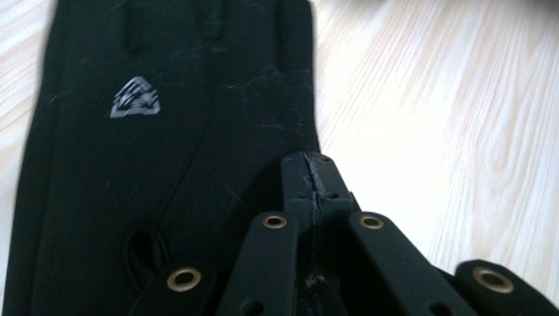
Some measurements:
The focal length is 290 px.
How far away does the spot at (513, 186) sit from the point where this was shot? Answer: Around 151mm.
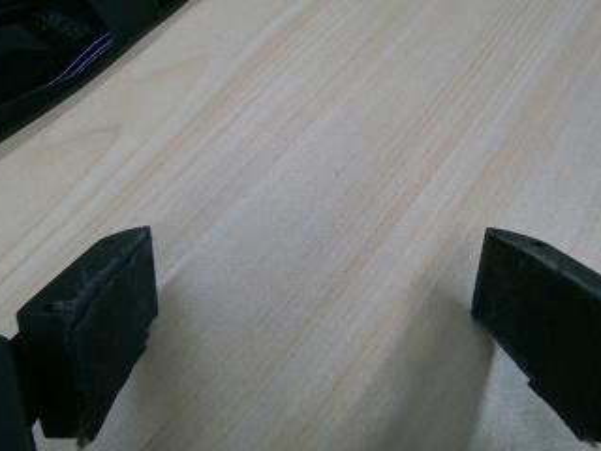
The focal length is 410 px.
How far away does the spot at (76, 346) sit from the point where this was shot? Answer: Around 59mm.
